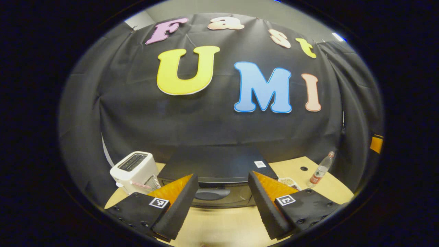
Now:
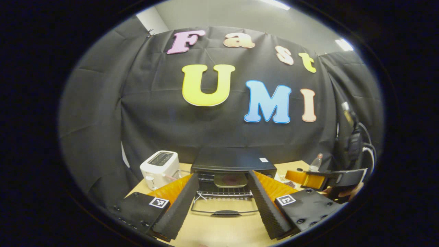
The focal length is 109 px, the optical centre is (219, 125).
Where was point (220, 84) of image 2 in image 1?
[200, 67]
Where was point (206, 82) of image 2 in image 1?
[185, 67]
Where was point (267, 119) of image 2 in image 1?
[263, 108]
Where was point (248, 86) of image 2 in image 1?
[237, 69]
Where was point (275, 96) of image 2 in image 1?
[272, 80]
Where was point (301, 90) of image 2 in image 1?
[303, 75]
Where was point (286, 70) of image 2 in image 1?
[283, 53]
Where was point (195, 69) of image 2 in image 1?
[172, 55]
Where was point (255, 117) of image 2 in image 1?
[248, 106]
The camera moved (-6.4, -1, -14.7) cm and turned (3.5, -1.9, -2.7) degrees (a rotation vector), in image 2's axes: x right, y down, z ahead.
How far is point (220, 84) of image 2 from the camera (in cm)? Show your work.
In image 1: (200, 67)
Lens distortion: too large to triangulate
Estimated depth: about 65.5 cm
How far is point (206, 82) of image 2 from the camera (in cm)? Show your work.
In image 1: (185, 67)
Lens distortion: too large to triangulate
Estimated depth: about 66.1 cm
